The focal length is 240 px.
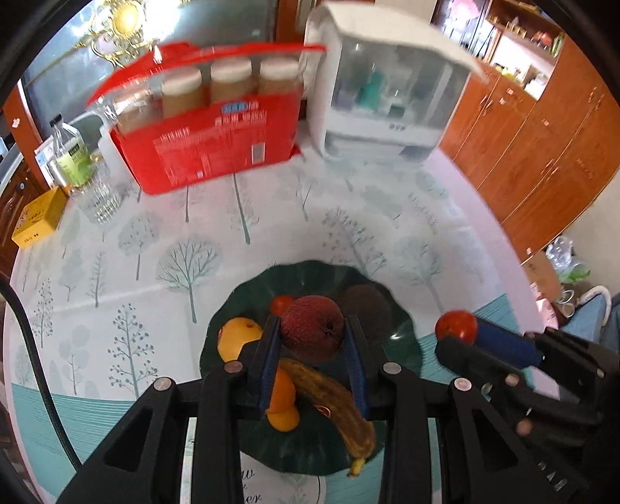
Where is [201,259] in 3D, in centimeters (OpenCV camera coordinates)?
(-14.3, -0.5, 29.6)

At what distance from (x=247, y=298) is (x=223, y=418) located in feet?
0.679

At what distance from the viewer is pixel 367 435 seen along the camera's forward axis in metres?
0.178

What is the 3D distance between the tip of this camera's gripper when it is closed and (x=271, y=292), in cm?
14.5

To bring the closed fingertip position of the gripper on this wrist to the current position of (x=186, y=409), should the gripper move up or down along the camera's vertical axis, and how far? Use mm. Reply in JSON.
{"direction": "down", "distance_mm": 17}

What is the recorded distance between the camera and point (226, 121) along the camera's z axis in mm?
272

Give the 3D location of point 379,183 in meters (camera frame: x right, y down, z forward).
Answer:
(0.129, -0.145, 0.405)

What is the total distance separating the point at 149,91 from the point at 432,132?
17.96 inches

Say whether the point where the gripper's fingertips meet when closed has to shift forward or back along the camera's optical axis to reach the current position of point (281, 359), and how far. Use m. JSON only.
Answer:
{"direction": "forward", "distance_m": 0.091}

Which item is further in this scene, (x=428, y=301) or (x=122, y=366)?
(x=428, y=301)

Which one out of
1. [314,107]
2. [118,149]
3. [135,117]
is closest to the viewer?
[135,117]

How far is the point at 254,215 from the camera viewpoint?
340 millimetres

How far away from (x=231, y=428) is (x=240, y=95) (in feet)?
1.111

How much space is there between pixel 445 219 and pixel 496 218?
1587 millimetres

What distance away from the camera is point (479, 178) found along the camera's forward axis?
1463 mm

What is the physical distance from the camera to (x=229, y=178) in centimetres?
37.3

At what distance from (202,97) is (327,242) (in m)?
0.267

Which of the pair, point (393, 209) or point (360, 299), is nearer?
point (360, 299)

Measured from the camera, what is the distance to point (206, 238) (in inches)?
12.28

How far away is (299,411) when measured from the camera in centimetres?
21.7

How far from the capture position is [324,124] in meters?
0.335

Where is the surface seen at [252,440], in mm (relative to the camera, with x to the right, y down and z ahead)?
(-56, 177, 184)

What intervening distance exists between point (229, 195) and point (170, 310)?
19.8 centimetres

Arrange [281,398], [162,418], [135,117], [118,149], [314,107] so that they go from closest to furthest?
1. [162,418]
2. [281,398]
3. [135,117]
4. [118,149]
5. [314,107]

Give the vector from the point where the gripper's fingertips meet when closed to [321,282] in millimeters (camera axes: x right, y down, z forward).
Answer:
(16, -12, 150)

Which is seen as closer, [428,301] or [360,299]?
[360,299]

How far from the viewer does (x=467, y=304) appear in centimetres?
30.7
